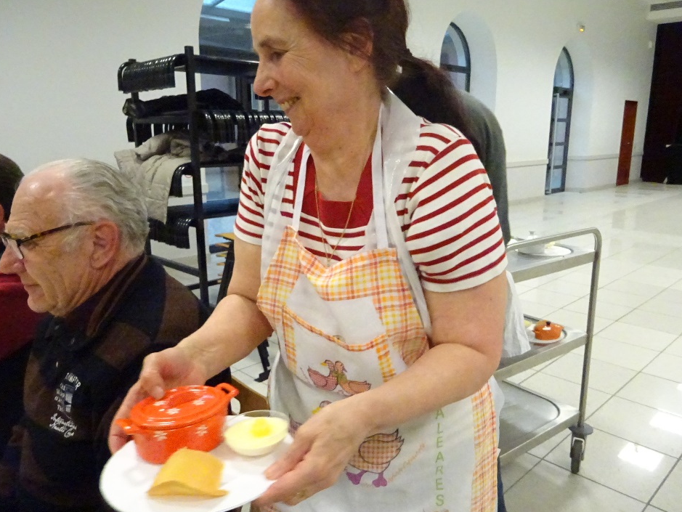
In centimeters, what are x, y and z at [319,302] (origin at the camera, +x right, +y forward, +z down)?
(-4, 90, 8)

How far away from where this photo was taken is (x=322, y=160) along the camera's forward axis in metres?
0.92

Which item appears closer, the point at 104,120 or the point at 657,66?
the point at 104,120

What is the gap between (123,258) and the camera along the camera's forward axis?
1244mm

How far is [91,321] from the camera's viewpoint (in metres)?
1.12

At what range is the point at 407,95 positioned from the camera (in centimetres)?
103

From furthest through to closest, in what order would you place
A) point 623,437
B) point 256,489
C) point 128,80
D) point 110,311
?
point 128,80, point 623,437, point 110,311, point 256,489

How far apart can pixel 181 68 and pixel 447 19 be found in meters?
5.80

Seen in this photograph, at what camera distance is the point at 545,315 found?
4.08 m

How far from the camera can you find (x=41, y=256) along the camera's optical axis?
1182mm

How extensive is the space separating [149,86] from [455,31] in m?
7.01

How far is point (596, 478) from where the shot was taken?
221 centimetres

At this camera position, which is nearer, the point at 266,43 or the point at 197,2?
the point at 266,43

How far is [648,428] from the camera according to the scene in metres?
2.57

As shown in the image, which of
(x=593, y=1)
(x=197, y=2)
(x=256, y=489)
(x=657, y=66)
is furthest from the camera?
(x=657, y=66)

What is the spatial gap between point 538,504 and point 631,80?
1290 centimetres

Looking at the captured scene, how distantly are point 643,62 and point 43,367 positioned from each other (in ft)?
48.4

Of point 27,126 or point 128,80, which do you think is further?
point 27,126

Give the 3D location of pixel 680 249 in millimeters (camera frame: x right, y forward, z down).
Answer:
(3985, 6142, -78)

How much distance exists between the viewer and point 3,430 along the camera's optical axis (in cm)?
148

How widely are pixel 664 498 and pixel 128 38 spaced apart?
188 inches

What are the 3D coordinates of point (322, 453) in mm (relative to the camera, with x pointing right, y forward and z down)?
(-24, 678, 257)

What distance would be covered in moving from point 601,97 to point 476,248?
12258 mm
